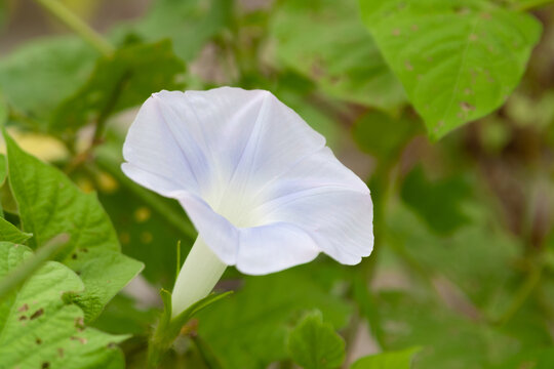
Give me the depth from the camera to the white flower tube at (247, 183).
20.9 cm.
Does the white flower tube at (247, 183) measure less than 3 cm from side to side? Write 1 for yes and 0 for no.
0
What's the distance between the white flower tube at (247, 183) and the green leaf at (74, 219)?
3.8 cm.
